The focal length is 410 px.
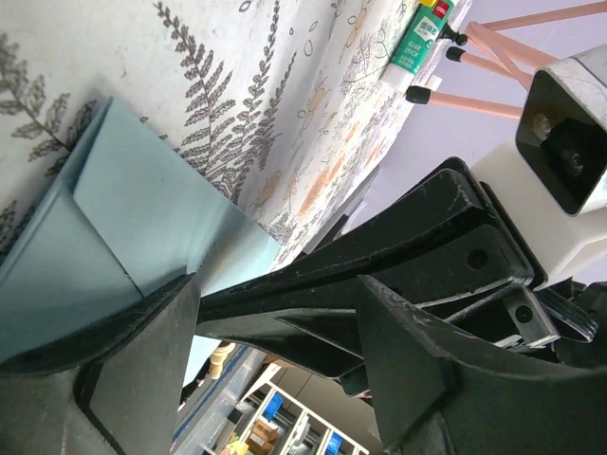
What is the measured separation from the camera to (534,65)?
1.683 feet

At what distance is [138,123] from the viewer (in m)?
0.078

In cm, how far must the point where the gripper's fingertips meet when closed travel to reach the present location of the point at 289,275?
1.6

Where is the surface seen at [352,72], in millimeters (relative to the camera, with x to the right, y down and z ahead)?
(24, -78, 208)

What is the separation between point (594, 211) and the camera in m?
0.149

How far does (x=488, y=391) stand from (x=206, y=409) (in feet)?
1.352

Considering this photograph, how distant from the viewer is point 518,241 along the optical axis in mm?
163

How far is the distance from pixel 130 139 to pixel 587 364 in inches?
8.44

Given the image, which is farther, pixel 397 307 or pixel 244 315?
pixel 244 315

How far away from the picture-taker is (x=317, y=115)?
19.0cm

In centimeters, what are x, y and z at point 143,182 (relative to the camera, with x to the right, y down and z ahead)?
(-3.6, -1.0, 8.9)

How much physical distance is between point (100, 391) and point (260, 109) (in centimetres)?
9.1

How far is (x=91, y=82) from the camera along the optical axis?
0.062 m

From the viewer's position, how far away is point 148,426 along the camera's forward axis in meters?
0.093

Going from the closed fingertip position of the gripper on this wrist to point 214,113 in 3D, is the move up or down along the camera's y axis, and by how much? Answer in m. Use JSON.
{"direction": "up", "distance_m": 0.049}

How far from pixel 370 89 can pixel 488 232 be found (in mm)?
162

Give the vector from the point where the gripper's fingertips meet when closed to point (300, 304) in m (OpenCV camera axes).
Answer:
(0.010, 0.010, 0.009)

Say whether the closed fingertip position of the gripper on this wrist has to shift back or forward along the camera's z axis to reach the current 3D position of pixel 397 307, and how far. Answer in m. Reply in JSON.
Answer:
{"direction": "back", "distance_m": 0.041}

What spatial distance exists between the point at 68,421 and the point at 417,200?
140 mm

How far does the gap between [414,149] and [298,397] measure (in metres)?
4.471

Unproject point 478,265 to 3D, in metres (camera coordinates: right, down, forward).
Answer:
(0.062, 0.014, 0.149)

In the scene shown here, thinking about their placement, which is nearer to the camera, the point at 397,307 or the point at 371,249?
the point at 397,307

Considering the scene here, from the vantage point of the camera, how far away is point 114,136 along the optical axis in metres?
0.073

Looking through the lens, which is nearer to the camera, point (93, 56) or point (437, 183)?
point (93, 56)

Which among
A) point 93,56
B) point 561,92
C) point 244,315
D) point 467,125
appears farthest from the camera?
point 467,125

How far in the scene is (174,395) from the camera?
0.381ft

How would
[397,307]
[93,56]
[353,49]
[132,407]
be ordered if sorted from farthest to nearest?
[353,49], [397,307], [132,407], [93,56]
